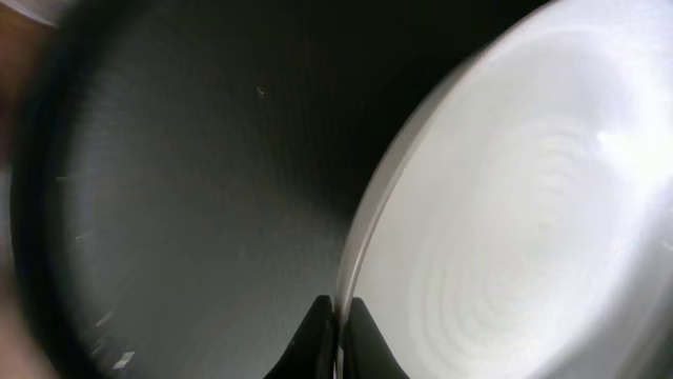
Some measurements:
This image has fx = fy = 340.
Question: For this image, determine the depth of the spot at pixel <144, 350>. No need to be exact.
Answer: Approximately 8 in

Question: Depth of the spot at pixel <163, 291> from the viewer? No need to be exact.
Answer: Approximately 8 in

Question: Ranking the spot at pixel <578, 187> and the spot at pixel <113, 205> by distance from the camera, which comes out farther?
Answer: The spot at pixel <113, 205>

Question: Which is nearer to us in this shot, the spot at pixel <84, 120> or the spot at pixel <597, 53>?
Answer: The spot at pixel <597, 53>

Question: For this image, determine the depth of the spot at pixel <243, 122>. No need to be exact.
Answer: Approximately 7 in

